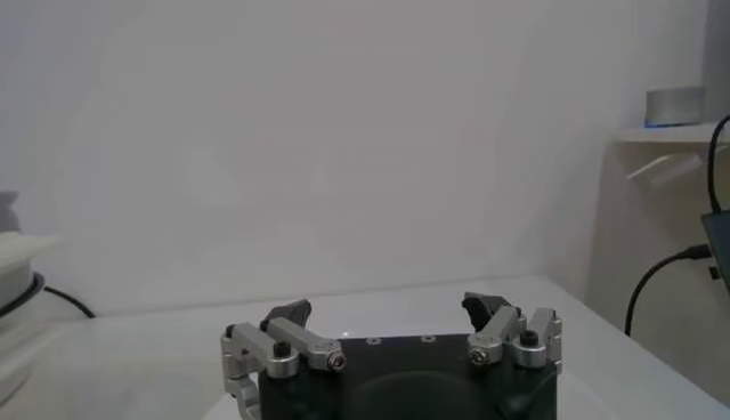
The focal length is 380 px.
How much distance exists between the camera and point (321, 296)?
602 millimetres

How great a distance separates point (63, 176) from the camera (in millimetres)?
545

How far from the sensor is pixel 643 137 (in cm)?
48.8

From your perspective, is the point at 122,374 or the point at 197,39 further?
the point at 197,39

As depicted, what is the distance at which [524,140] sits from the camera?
555 mm

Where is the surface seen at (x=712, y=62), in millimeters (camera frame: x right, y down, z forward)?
(492, -222, 534)

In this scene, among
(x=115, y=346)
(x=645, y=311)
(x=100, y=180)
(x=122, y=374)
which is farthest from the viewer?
(x=645, y=311)

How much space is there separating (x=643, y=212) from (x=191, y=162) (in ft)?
2.260

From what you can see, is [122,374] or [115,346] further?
[115,346]

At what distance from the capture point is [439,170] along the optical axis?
1.845ft

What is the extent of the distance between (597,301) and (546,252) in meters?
0.129

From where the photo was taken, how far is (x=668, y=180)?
517mm

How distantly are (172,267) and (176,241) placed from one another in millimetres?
44

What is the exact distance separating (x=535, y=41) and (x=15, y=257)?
60.0cm

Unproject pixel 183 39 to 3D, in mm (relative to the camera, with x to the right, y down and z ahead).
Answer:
(-254, -244, 510)

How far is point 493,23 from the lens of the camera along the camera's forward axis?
516mm

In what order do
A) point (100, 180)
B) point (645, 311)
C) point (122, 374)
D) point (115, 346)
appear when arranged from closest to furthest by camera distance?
point (122, 374)
point (115, 346)
point (100, 180)
point (645, 311)

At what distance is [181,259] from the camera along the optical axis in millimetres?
581

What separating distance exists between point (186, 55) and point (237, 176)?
0.178 metres

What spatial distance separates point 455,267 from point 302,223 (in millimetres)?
251

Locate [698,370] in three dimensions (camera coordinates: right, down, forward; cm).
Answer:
(52.0, 24.1, 58.7)

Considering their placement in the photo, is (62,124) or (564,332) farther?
(62,124)

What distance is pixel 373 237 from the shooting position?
58.5 centimetres
